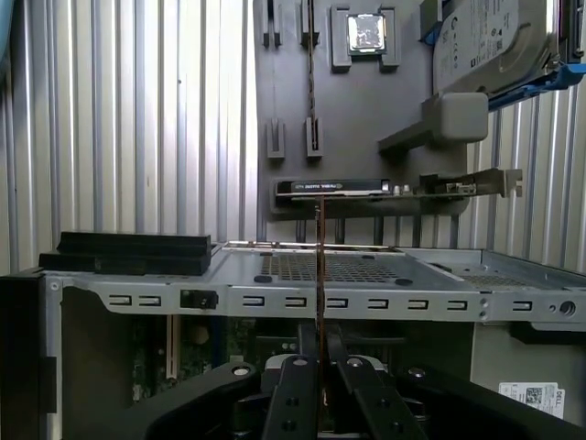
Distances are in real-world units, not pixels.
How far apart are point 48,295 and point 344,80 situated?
0.29 meters

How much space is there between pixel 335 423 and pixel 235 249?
0.672 feet

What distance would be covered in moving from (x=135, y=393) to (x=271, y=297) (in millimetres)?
249

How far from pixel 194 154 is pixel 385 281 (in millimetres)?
222

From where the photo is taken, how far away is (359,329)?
0.691ft

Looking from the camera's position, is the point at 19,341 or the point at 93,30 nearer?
the point at 19,341

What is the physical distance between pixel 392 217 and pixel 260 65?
7.67 inches

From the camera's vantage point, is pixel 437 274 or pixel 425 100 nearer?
pixel 437 274

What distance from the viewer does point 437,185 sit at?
0.33 meters

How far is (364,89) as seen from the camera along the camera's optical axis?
34.5 centimetres

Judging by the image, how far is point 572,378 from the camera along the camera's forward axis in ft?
0.72

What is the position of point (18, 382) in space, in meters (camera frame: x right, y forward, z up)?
(-0.143, 0.186, -0.082)

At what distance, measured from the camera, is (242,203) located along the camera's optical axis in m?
0.35

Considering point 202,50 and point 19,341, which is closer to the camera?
point 19,341

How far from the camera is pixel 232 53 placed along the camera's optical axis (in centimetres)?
33.9

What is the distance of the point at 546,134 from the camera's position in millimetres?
367

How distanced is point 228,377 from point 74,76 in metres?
0.34

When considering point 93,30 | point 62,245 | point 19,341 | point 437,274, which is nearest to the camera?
point 19,341

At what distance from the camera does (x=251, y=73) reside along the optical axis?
1.121ft

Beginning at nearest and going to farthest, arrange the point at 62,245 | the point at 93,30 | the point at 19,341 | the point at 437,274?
the point at 19,341, the point at 62,245, the point at 437,274, the point at 93,30

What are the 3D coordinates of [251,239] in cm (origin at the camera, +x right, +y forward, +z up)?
(-4.1, 35.3, -1.5)

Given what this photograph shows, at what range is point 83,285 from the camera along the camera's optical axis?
18.5 cm

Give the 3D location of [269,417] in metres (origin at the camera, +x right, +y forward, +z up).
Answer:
(-0.006, 0.083, -0.045)
